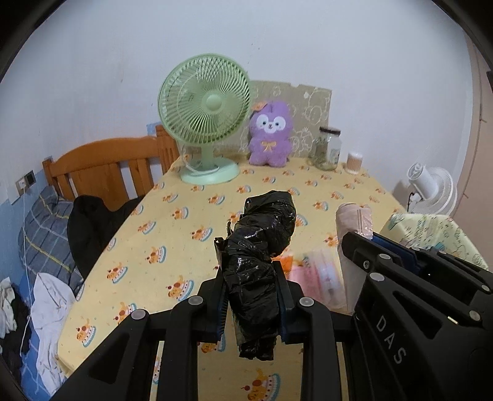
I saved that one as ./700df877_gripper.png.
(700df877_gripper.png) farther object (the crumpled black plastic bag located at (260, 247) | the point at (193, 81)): The point at (193, 81)
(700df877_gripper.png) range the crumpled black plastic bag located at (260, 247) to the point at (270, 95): 62.8 cm
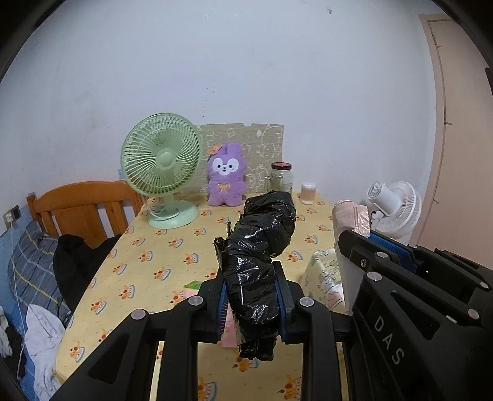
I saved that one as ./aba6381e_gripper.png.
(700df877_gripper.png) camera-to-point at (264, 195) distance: 12.8 cm
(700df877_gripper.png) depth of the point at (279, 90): 54.4 cm
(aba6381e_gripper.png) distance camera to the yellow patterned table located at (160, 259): 40.7 cm
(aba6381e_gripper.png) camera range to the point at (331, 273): 23.6 cm
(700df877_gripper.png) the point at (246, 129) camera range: 63.1 cm
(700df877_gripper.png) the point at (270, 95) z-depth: 55.7 cm
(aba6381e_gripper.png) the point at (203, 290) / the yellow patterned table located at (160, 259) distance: 37.5 cm
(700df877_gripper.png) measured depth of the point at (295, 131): 63.1 cm
